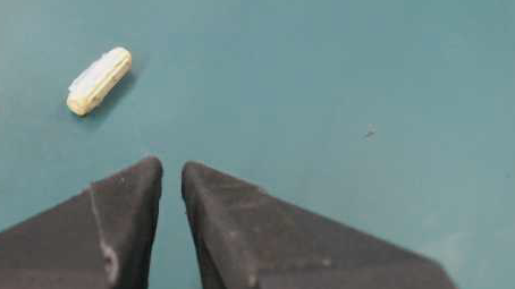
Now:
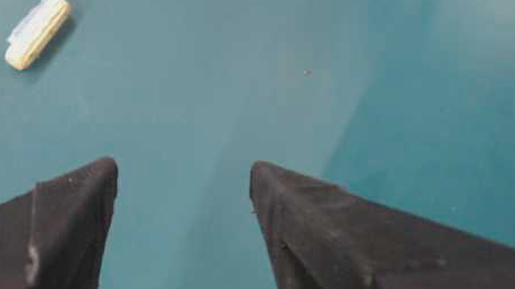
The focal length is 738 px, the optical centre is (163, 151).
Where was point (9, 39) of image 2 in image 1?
[70, 87]
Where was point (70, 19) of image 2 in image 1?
[131, 73]
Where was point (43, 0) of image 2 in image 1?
[106, 52]
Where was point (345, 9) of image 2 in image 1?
[407, 74]
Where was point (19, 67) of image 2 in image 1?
[81, 111]
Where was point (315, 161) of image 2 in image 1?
[393, 215]
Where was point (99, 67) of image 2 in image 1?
[161, 116]
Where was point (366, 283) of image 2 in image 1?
on the gripper
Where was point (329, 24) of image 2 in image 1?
[393, 86]
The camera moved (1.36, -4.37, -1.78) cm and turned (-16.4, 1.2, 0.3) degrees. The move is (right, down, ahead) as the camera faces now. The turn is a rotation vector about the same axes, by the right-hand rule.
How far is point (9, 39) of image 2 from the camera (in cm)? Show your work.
Same point in image 1: (70, 87)
Lens distortion: small
With the camera's turn undone = (70, 87) rotated by (16.4, -1.2, -0.3) degrees = (46, -138)
Shift in y = -138 − 39 = -177 px
Pixels from centre = -138 − 151 = -289 px
Depth = (focal length × move down − pixels from centre × move ahead) ÷ shift = (738 × (-4.37) − (-289) × (-1.78)) ÷ (-177) = (-3225.06 − 514.42) ÷ (-177) = -3739.48 ÷ (-177) = 21.1 cm
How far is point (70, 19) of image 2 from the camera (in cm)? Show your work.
Same point in image 1: (131, 73)
Lens distortion: small
With the camera's turn undone = (131, 73) rotated by (16.4, -1.2, -0.3) degrees = (111, -154)
Shift in y = -154 − 19 = -173 px
Pixels from centre = -154 − 151 = -305 px
Depth = (focal length × move down − pixels from centre × move ahead) ÷ shift = (738 × (-4.37) − (-305) × (-1.78)) ÷ (-173) = (-3225.06 − 542.9) ÷ (-173) = -3767.96 ÷ (-173) = 21.8 cm
